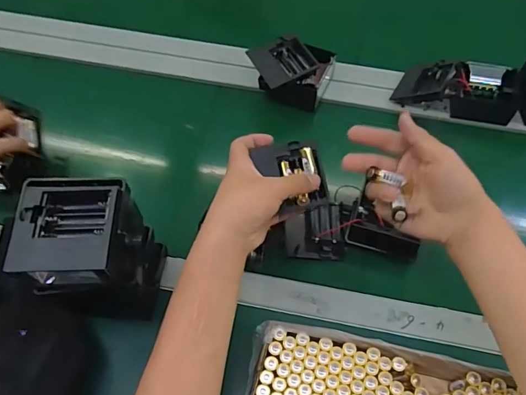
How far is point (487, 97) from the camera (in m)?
0.613
